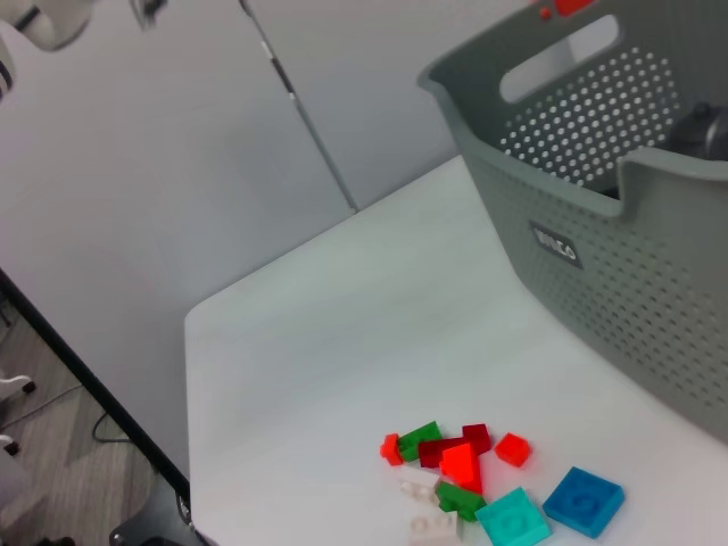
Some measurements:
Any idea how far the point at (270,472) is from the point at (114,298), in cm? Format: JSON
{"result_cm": 40.6}
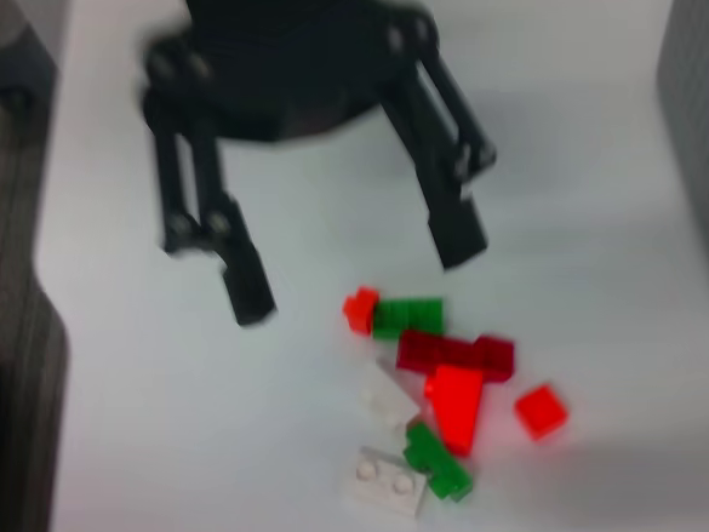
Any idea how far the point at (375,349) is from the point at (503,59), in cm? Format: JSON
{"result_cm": 19.0}
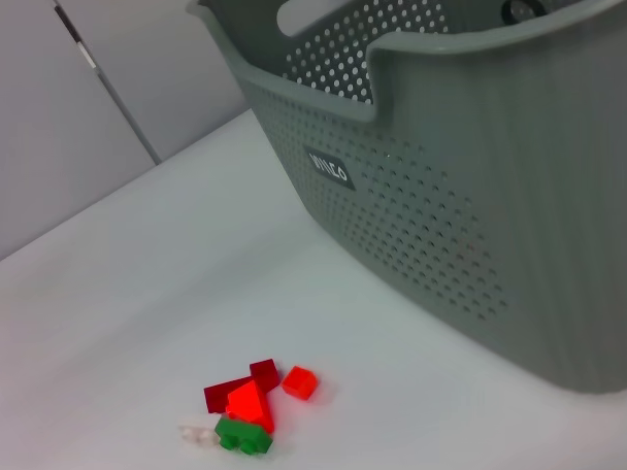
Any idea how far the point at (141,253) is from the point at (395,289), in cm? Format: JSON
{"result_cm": 29.7}
